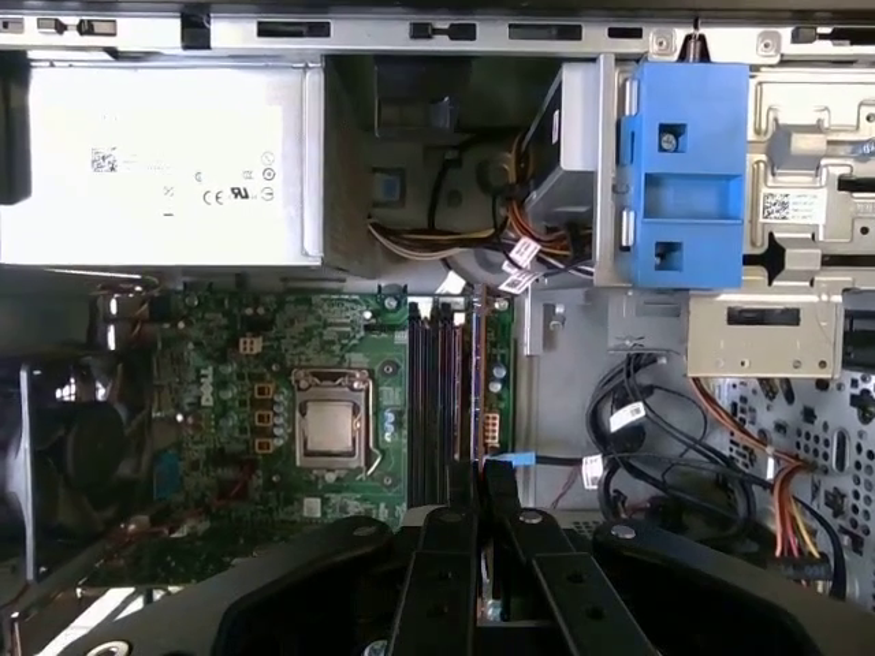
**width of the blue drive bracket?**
Around 0.04 m.

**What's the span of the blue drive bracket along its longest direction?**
Around 0.08 m.

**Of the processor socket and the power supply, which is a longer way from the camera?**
The processor socket.

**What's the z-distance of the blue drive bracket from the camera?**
Around 0.20 m.

